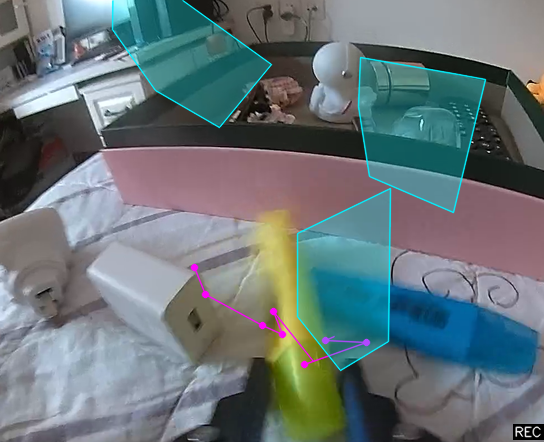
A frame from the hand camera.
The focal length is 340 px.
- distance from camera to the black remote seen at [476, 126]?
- ~22.7 cm
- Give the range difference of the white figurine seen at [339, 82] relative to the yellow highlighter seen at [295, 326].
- ~13.6 cm
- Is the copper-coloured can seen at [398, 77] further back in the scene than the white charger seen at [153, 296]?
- Yep
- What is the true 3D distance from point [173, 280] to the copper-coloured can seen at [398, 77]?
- ~25.6 cm
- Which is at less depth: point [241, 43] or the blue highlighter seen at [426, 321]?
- The blue highlighter seen at [426, 321]
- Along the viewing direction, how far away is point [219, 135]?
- ~16.6 cm
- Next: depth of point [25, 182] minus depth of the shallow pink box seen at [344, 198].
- ~122.8 cm
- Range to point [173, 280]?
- ~11.6 cm
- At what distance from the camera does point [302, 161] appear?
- ~15.5 cm
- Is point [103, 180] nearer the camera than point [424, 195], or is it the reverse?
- Point [424, 195]
